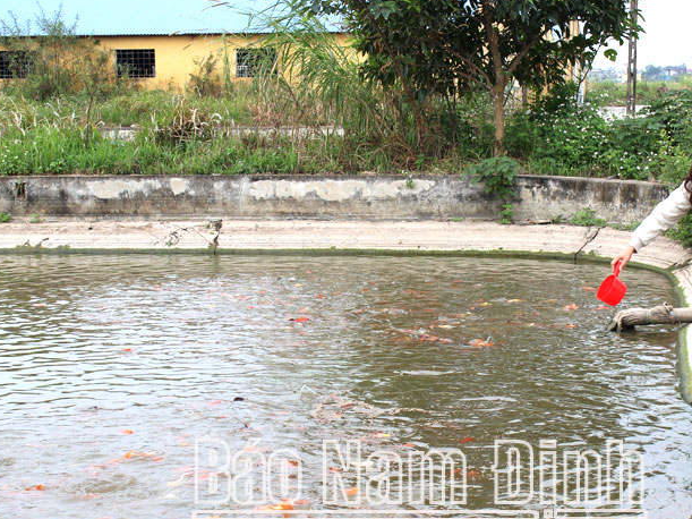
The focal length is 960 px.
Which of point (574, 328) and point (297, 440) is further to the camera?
point (574, 328)

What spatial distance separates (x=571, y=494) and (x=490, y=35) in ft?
33.4

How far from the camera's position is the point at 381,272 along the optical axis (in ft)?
38.5

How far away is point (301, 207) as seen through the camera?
14.5m

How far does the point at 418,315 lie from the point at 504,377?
2279mm

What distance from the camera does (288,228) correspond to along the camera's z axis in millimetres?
14065

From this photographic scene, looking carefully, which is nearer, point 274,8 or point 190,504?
point 190,504

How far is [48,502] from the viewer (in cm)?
500

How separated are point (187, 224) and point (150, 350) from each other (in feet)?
21.2

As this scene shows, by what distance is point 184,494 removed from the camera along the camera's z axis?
5.02 m

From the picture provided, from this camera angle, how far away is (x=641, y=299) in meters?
9.68

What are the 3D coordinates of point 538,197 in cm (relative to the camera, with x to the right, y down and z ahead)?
(278, -89, 1375)

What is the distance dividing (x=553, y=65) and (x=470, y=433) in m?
10.2

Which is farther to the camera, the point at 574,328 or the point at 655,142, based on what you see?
the point at 655,142

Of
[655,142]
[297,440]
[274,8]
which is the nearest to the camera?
[297,440]

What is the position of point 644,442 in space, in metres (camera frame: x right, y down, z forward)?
(1.77, 1.08, 5.57)

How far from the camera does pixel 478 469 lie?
205 inches

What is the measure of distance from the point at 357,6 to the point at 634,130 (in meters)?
4.39

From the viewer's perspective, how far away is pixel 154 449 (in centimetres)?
572

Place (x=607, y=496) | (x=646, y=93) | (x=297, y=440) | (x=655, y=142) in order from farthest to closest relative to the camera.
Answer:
(x=646, y=93) → (x=655, y=142) → (x=297, y=440) → (x=607, y=496)

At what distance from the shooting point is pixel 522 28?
45.3ft

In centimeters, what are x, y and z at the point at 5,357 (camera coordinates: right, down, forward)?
(-275, 79, 801)

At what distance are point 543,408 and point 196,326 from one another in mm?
3816
